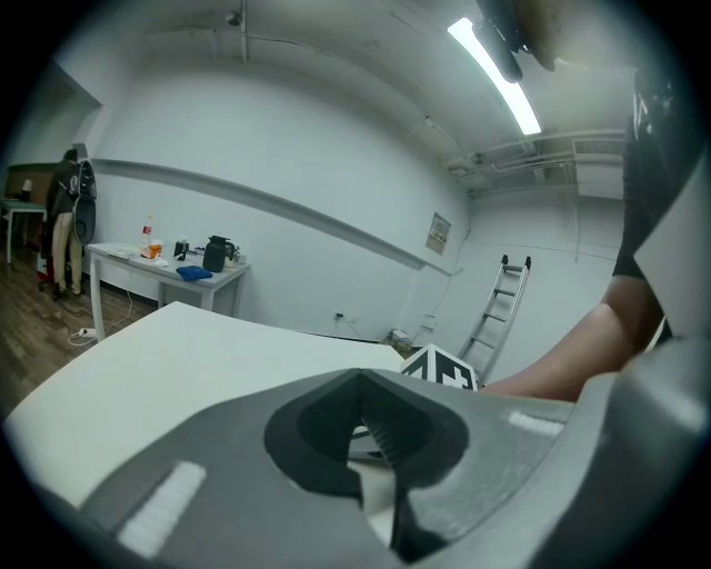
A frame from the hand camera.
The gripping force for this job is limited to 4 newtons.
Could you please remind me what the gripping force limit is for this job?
The gripping force limit is 4 newtons.
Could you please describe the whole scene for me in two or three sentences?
This is a wide-angle view of a room with pale walls, seen from just behind a grey and black gripper above a white surface. A table holding various items stands near the left wall, with a person further left, and a ladder leans against the far wall. Someone's arm reaches in from the right, near a white box with black markings, and a long light shines on the ceiling.
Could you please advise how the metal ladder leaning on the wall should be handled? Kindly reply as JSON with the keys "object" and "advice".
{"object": "ladder", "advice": "Hold it firmly by both side rails, keep it steady so it does not slide along the wall, and check that nobody is nearby before moving it."}
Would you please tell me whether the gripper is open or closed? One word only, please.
Closed
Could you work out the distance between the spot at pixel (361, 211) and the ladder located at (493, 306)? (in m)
2.17 m
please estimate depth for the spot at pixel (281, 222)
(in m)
1.59 m
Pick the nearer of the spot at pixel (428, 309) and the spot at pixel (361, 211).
The spot at pixel (361, 211)
